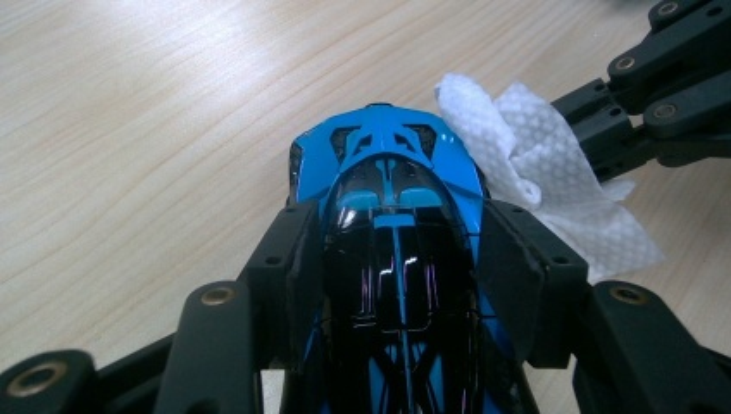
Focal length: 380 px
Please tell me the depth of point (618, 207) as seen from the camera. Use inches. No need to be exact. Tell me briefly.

5 inches, roughly.

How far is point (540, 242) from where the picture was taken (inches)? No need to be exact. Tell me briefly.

Estimated at 3 inches.

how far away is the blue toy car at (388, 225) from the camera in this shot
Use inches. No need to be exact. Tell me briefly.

Maybe 4 inches.

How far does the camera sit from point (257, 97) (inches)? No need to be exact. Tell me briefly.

7 inches, roughly.

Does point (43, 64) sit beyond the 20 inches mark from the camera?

no

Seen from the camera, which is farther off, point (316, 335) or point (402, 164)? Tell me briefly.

It would be point (402, 164).

